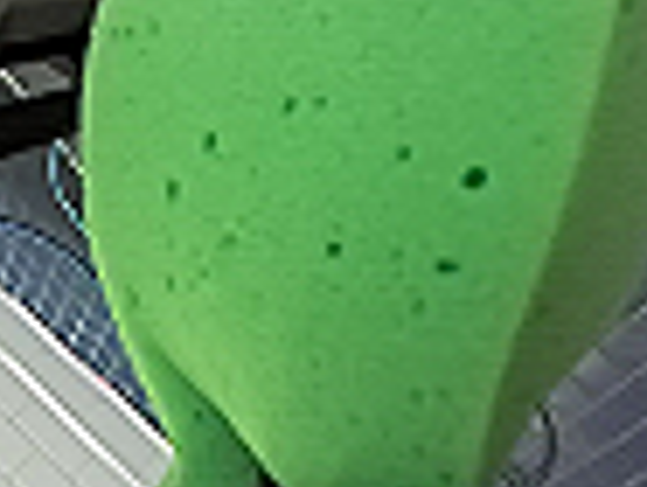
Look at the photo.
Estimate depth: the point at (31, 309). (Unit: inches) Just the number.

45.8

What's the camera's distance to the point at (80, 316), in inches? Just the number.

44.5

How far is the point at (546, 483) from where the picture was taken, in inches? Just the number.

36.3

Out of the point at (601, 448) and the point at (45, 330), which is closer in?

point at (601, 448)

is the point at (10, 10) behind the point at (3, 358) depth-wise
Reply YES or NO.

NO

